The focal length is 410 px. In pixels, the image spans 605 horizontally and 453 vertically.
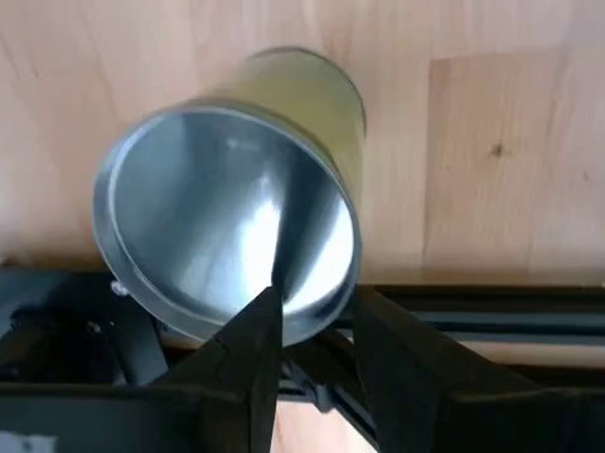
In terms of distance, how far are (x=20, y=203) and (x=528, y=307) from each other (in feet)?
0.907

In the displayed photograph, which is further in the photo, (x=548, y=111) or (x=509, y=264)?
(x=509, y=264)

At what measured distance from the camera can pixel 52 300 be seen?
0.220 metres

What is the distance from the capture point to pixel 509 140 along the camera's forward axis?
176mm

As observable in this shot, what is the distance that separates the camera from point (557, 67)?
160 millimetres

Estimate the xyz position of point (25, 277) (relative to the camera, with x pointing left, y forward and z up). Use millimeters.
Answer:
(154, 216, -28)

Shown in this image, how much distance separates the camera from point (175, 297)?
12.0 cm

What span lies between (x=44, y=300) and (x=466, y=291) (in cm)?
22.9

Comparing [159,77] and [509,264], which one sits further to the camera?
[509,264]

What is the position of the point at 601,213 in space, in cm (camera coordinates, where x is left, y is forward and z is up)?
(-13.2, 18.8, 0.6)

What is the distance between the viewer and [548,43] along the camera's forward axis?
0.156m

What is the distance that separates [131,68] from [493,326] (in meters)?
0.209

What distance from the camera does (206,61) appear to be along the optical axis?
173 millimetres

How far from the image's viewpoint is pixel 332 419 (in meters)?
0.260

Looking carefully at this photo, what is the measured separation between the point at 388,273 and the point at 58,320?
18.5 cm

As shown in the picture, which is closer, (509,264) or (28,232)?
(509,264)

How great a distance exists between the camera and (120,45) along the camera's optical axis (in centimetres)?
17.3

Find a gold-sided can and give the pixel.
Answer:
(237, 214)
